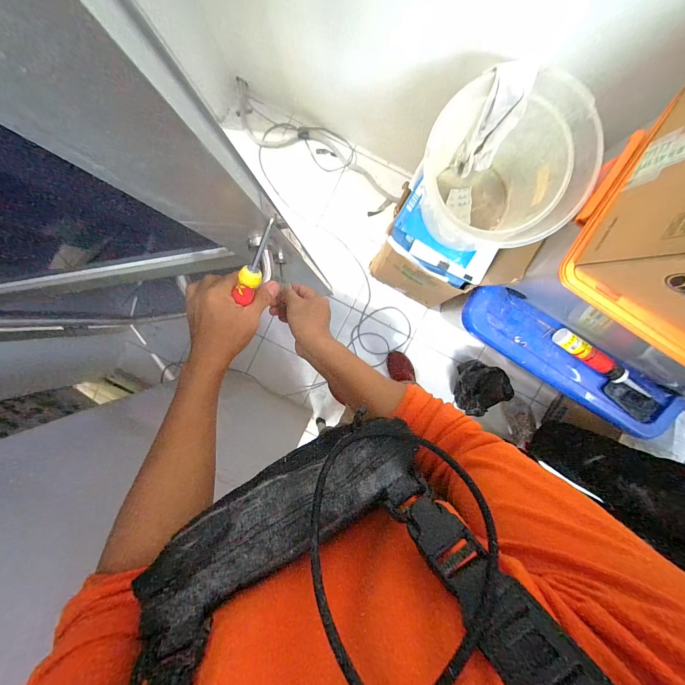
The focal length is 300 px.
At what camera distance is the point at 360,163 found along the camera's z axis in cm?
124.4

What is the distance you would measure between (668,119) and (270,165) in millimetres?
1202

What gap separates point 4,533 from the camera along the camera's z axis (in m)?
0.560

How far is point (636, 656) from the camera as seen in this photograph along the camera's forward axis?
0.131 m

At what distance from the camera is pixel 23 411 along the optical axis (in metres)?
0.993

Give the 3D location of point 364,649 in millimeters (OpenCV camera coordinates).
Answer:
(12, 171, 168)

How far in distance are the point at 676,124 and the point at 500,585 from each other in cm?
69.2

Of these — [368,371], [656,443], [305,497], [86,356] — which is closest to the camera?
[305,497]

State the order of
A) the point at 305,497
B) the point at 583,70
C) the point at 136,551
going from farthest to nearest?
1. the point at 583,70
2. the point at 136,551
3. the point at 305,497

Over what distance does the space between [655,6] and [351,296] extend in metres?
1.014

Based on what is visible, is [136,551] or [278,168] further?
[278,168]

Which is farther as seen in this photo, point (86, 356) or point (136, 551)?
point (86, 356)

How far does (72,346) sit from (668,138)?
173.7 cm

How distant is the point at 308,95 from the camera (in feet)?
3.848

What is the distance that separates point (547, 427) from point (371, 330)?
2.574 ft

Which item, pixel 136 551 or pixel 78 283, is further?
pixel 78 283

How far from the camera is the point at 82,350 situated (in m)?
1.213

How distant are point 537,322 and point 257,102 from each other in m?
1.337

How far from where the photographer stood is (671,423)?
0.900 metres

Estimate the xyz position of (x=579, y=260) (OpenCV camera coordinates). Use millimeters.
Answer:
(408, -142, 516)

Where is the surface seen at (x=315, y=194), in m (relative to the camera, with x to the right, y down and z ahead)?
(-0.115, -0.632, 1.281)

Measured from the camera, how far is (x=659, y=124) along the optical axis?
0.502 metres

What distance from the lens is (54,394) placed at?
110.8cm
